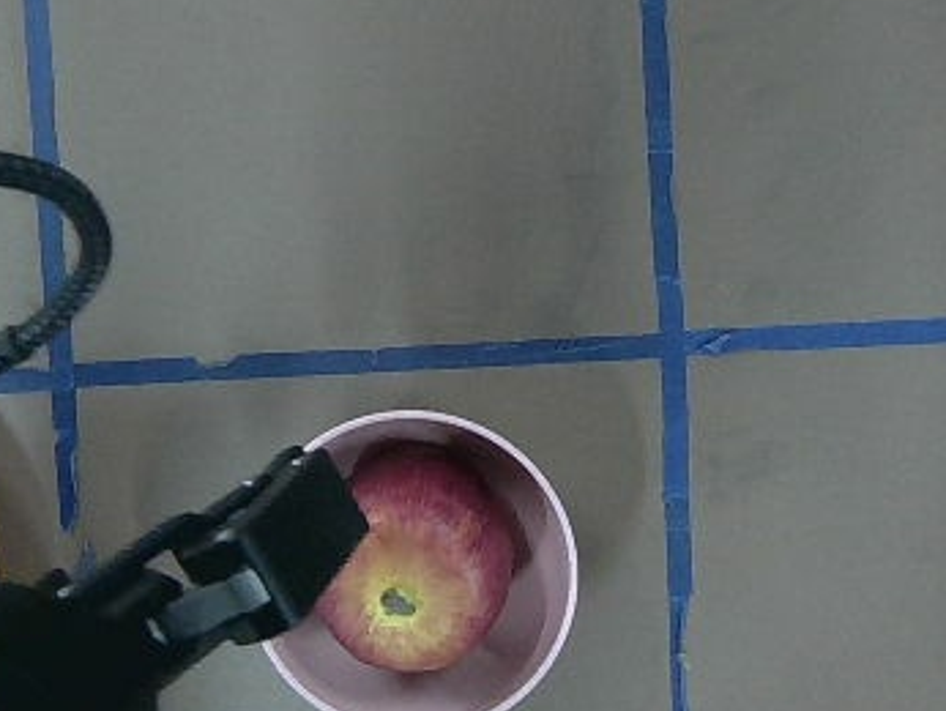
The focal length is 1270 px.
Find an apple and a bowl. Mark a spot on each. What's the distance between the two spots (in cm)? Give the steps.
Apple: at (414, 600), depth: about 43.6 cm
Bowl: at (408, 706), depth: about 46.8 cm
Gap in the image plane: about 4.7 cm
Depth gap = 46.8 - 43.6 = 3.2 cm
Total distance = sqrt(gap in the image plane^2 + depth gap^2) = sqrt(4.7^2 + 3.2^2) = 5.7 cm
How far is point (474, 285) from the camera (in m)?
0.50
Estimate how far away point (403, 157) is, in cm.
49.7
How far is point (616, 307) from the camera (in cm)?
49.9
